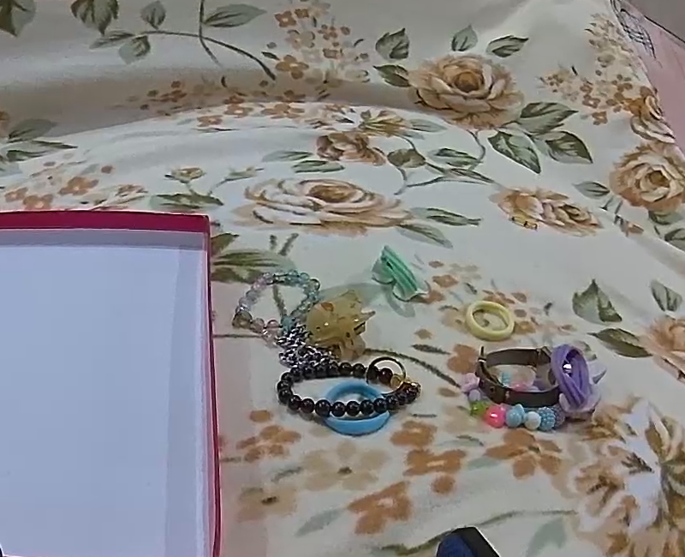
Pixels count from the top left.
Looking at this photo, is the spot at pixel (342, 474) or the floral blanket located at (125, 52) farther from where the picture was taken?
The floral blanket located at (125, 52).

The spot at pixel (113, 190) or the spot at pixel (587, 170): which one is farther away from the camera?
The spot at pixel (587, 170).

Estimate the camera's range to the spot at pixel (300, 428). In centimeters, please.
25.4 cm.

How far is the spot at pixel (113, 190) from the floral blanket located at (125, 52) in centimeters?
21.4 cm.

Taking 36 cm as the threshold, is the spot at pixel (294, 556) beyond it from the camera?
Nope.

